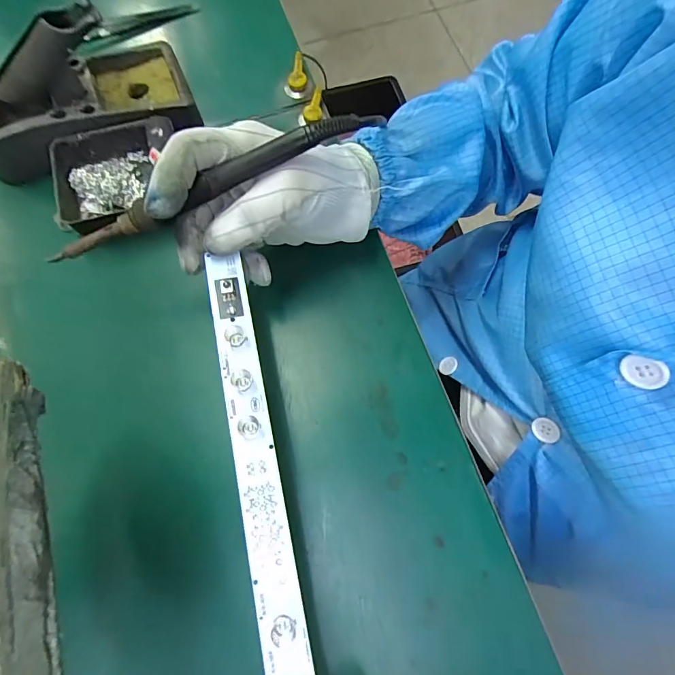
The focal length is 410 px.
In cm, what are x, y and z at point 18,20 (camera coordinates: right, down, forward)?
(-35.5, -35.2, 45.2)

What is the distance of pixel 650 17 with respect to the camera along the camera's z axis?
0.604ft

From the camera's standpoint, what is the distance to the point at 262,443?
213 mm

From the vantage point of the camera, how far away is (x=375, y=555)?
259mm

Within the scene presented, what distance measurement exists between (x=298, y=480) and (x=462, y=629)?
13.4cm

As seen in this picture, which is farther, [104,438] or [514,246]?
[514,246]

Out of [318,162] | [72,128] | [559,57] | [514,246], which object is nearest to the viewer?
[318,162]

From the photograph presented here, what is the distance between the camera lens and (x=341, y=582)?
25.4 cm

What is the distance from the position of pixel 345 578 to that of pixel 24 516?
0.181 meters

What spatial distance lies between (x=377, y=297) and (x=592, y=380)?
151mm

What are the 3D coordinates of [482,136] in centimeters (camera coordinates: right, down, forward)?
(10.5, -14.6, 29.4)

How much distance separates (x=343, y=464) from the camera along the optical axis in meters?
0.273

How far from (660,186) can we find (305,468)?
249 mm

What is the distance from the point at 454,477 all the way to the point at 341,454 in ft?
0.251

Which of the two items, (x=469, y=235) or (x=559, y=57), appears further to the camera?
(x=469, y=235)

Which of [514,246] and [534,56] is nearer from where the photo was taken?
[534,56]

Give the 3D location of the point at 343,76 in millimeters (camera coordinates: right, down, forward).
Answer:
(25, -1022, 1594)

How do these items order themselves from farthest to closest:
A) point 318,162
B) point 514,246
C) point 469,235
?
point 469,235, point 514,246, point 318,162

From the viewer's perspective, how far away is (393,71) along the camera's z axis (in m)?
1.614

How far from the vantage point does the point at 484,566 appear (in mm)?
257

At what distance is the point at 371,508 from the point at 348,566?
0.121ft

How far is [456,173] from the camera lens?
29.3 cm

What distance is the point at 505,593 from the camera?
25.2cm
